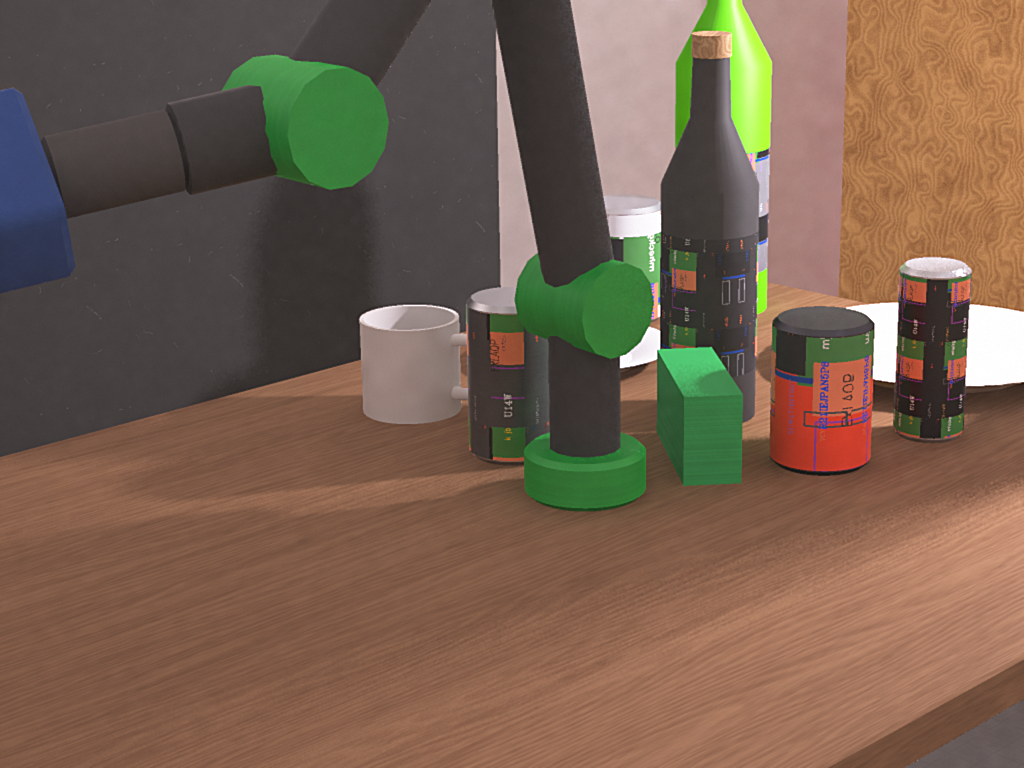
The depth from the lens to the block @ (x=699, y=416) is 1.43 metres.
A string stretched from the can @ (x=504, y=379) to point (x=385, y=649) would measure 0.33 metres.
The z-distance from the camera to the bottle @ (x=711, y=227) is 1.53 metres.
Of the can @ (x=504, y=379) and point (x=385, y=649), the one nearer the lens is point (x=385, y=649).
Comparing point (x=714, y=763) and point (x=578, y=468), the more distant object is point (x=578, y=468).
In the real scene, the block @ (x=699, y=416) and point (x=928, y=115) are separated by 1.82 metres, point to point.
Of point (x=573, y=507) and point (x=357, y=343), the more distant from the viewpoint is point (x=357, y=343).
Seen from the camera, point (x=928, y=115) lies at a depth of 3.12 metres.
